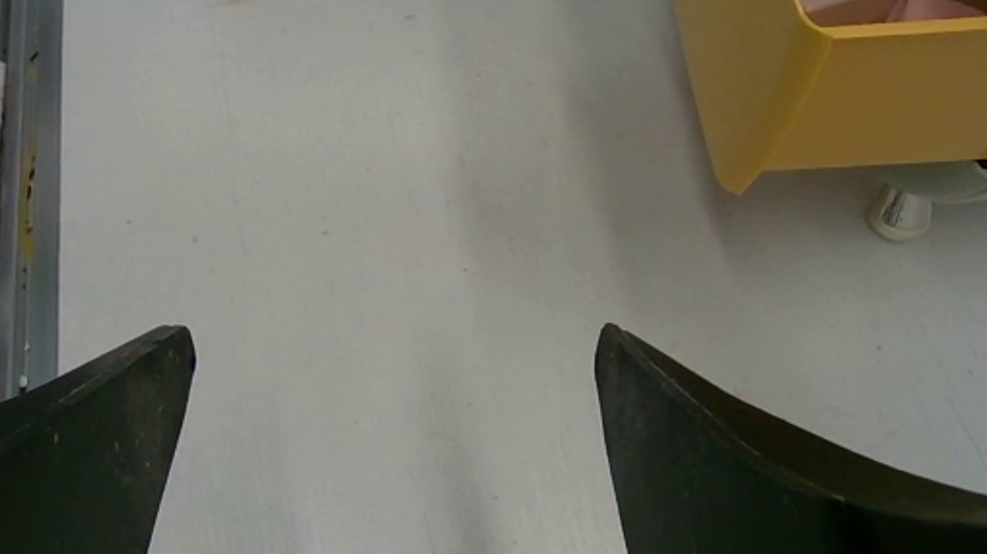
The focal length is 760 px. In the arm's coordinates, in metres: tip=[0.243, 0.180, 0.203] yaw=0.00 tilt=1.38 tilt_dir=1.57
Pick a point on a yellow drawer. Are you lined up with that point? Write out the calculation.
Yellow drawer: pixel (793, 92)
Going straight down, the gripper lands at: (425, 519)
Offset right in the picture ≈ 0.109 m
Offset up in the picture ≈ 0.088 m
Picture right, in the arm's axes = (cos(yaw), sin(yaw)) = (cos(0.00), sin(0.00)) = (1.000, 0.000)
Picture up, in the arm's axes = (-sin(yaw), cos(yaw)) = (0.000, 1.000)
Move = offset right * picture right + offset up * picture up = 0.109 * (1.000, 0.000) + 0.088 * (0.000, 1.000) = (0.109, 0.088) m
Goal = tip + move = (0.243, 0.180) + (0.109, 0.088) = (0.352, 0.268) m
Length of the move = sqrt(0.109^2 + 0.088^2) = 0.140 m
Lined up (within 0.02 m)? 0.140 >= 0.02, so no
